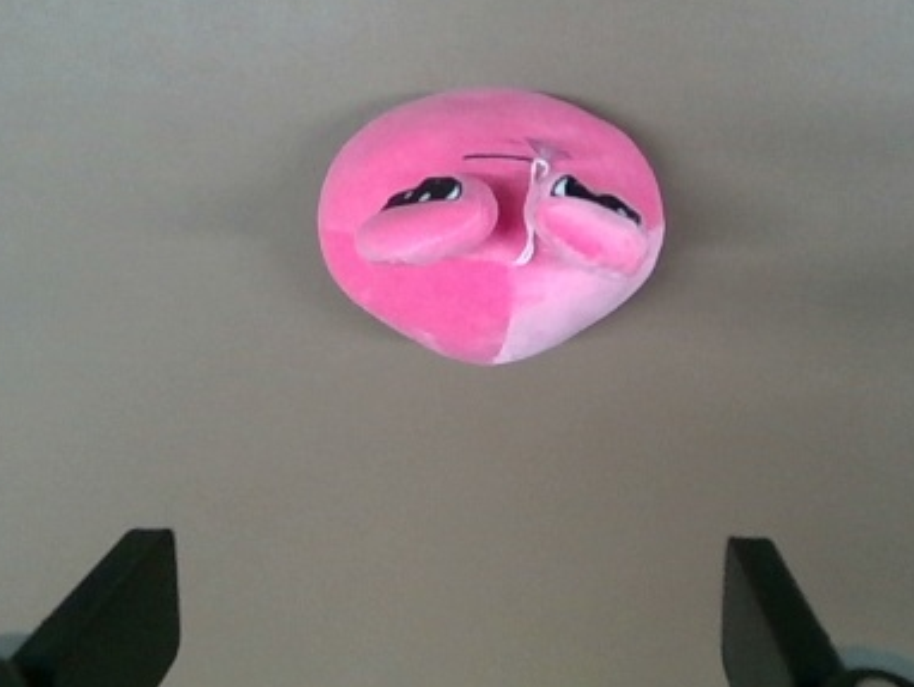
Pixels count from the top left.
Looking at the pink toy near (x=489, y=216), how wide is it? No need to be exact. around 18 centimetres
